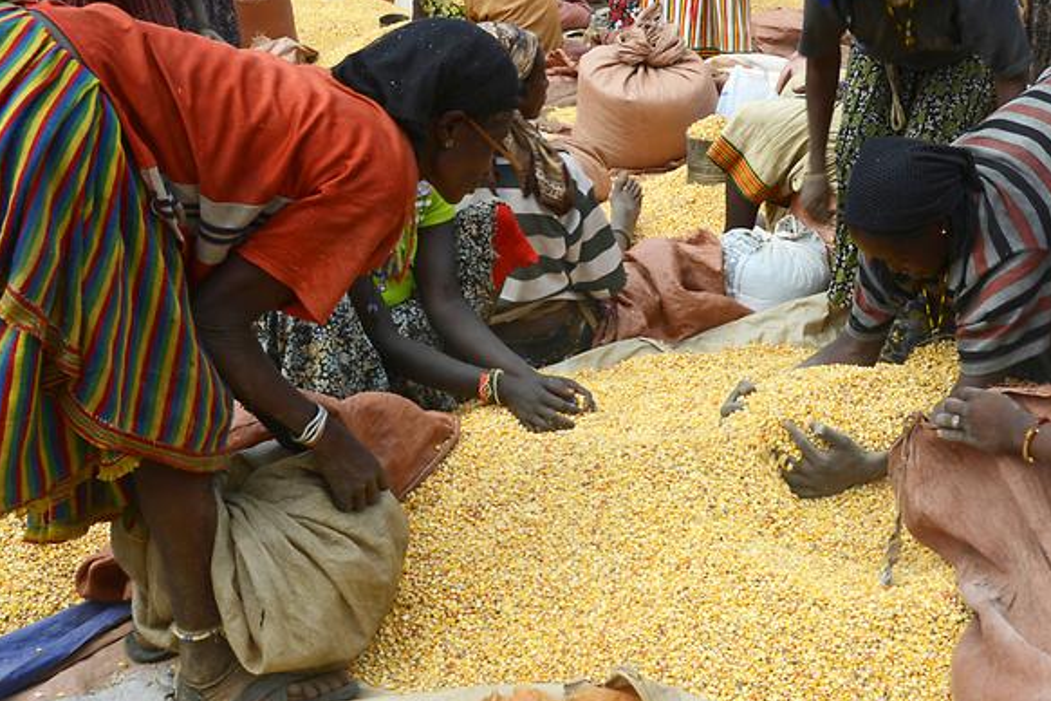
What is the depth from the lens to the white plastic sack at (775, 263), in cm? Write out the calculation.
Opposite edges: (724, 277), (828, 250)
Physical size across the line of sight ~ 31.3 cm
Size in pixels = sqrt((828 - 724)**2 + (277 - 250)**2) = 107 px
Focal length ~ 1400 px
Distance from the camera = focal length * physical size / size in pixels = 1400 * 31.3 / 107 = 409.5 cm
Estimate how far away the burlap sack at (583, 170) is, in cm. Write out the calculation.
Opposite edges: (552, 137), (607, 201)
Physical size across the line of sight ~ 30.0 cm
Size in pixels = sqrt((607 - 552)**2 + (201 - 137)**2) = 84 px
Distance from the camera = focal length * physical size / size in pixels = 1400 * 30.0 / 84 = 500.0 cm
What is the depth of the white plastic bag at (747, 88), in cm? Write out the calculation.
Opposite edges: (709, 63), (788, 63)
Physical size across the line of sight ~ 32.0 cm
Size in pixels = 788 - 709 = 79 px
Distance from the camera = focal length * physical size / size in pixels = 1400 * 32.0 / 79 = 567.1 cm
